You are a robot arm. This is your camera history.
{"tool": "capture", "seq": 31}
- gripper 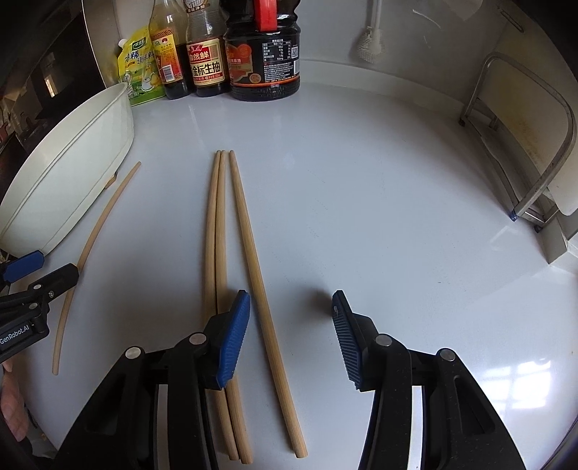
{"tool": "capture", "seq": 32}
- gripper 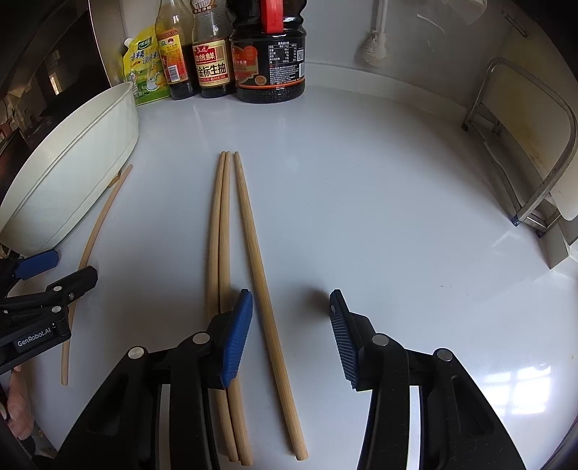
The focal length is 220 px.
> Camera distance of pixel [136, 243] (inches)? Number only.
5.8
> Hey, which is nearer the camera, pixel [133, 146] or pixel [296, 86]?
pixel [133, 146]
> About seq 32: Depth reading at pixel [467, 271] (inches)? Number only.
5.3
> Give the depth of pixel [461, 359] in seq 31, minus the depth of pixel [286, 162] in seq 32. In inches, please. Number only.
-3.4
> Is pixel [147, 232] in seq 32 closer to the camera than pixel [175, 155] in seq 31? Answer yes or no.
yes
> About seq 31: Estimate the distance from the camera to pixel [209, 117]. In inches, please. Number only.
9.3
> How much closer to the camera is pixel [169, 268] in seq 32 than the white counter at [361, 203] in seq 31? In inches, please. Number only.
1.0
